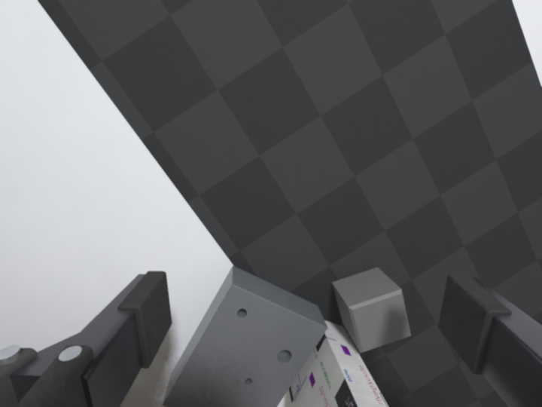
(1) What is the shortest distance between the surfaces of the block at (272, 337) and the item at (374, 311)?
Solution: 12 mm
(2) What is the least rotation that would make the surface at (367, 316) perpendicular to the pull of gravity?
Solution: 0 degrees
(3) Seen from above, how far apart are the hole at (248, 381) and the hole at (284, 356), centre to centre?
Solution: 24 mm
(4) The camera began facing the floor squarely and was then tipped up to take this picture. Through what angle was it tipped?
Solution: 14 degrees
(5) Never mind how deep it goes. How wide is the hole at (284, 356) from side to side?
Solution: 8 mm
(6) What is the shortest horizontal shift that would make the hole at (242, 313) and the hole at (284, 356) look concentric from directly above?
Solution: 36 mm
